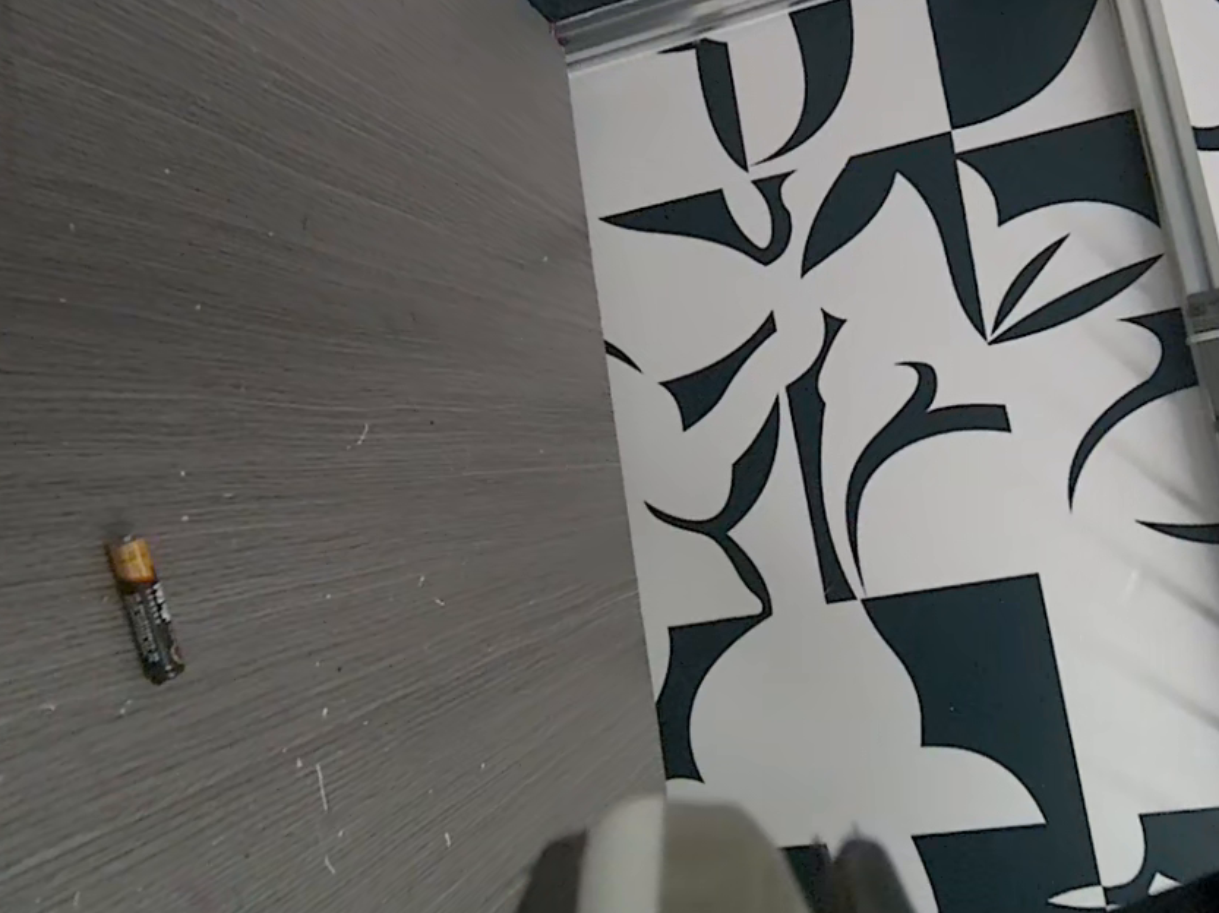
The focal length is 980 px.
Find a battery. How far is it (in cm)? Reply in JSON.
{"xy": [147, 609], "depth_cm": 30.4}
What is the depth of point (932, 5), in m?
0.797
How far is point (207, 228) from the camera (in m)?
0.371
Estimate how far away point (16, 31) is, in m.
0.306
